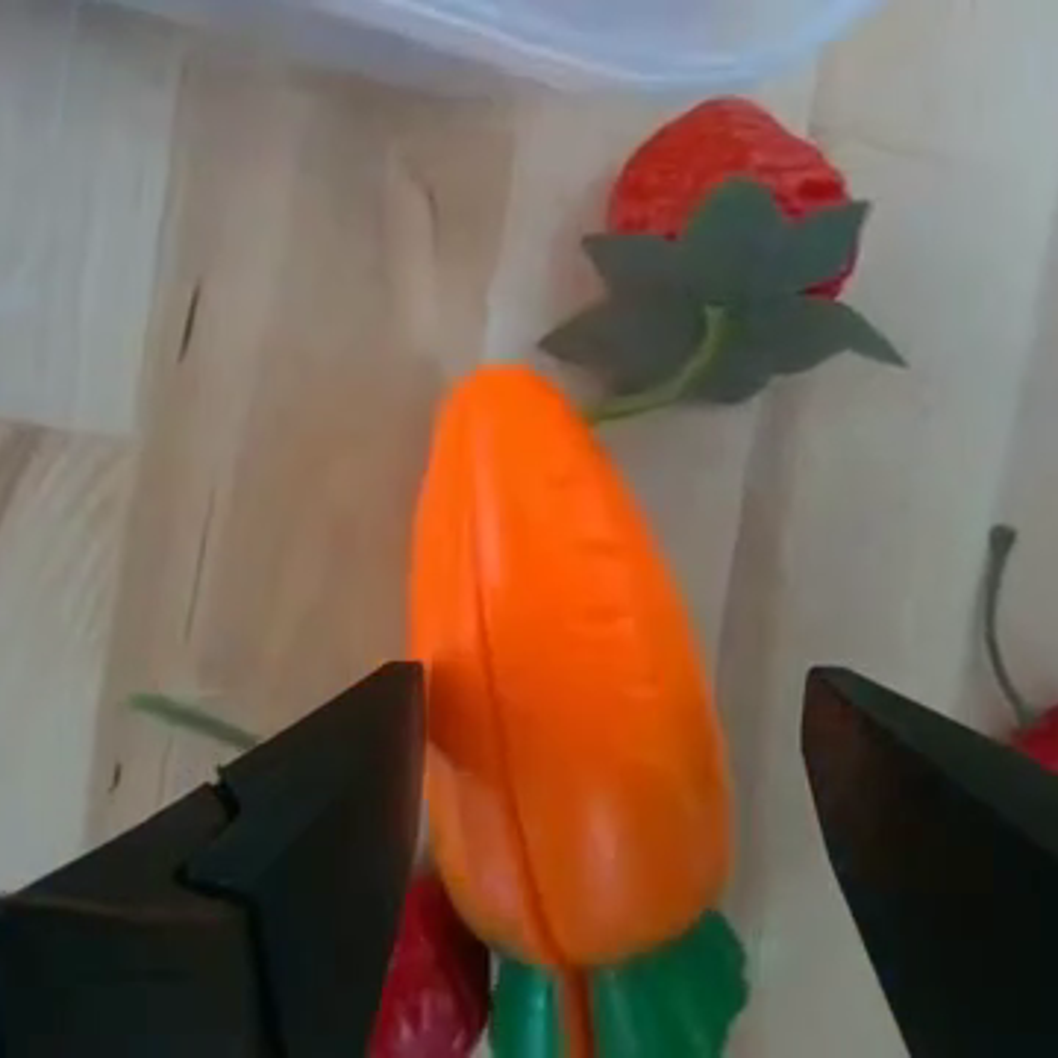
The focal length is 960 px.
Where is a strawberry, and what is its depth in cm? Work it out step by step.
Pixel: (721, 142)
Edge pixels: (617, 178), (817, 149)
Span in the image = √((817 - 617)² + (178 - 149)²) = 202 px
Physical span ≈ 2.3 cm
Depth = focal length · physical span / span in the image = 960 · 2.3 / 202 = 10.9 cm
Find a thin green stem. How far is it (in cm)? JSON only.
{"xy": [630, 407], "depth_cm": 12.8}
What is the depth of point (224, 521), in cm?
11.7
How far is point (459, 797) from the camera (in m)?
0.099
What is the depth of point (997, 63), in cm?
13.9
